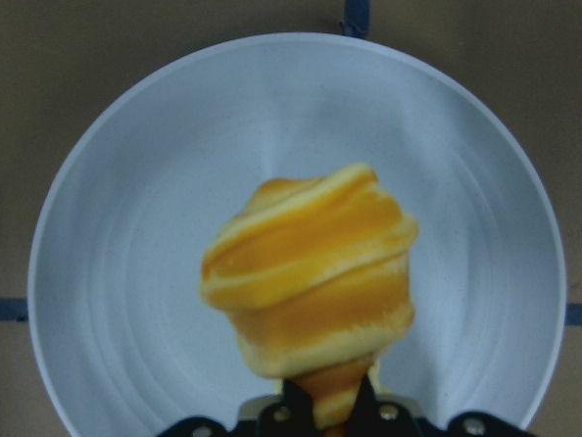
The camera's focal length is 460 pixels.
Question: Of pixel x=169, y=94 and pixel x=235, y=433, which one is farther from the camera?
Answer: pixel x=169, y=94

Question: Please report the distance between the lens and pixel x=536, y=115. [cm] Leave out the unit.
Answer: 18.8

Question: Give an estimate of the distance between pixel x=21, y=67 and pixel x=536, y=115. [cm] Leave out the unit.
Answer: 21.2

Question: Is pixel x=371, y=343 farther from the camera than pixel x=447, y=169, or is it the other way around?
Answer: pixel x=447, y=169

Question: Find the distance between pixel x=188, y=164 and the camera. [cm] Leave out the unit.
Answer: 18.3

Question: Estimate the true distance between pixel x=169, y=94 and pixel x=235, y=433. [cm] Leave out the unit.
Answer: 11.3

